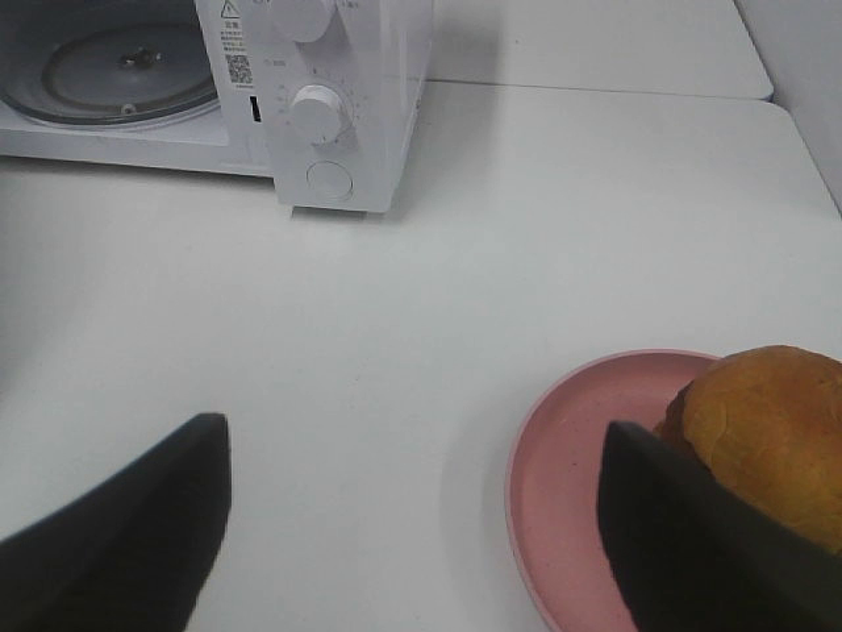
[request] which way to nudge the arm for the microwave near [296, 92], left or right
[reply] left
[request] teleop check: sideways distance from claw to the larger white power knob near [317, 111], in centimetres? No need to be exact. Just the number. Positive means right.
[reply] -7
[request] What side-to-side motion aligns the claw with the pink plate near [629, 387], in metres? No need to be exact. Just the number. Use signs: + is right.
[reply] 0.13
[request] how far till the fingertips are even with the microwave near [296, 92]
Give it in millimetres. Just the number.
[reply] 383
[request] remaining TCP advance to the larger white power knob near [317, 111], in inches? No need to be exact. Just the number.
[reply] 15
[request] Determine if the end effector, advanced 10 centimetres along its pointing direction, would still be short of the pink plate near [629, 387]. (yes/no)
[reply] yes
